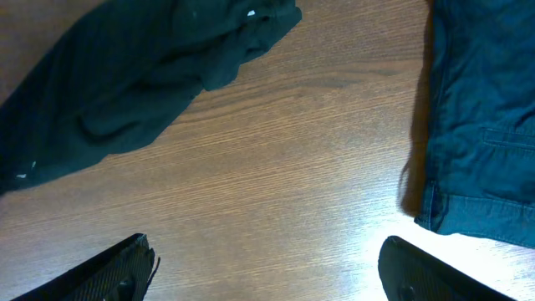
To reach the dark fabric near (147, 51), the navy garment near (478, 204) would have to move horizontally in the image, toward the left.
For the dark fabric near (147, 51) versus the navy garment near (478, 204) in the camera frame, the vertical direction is up.
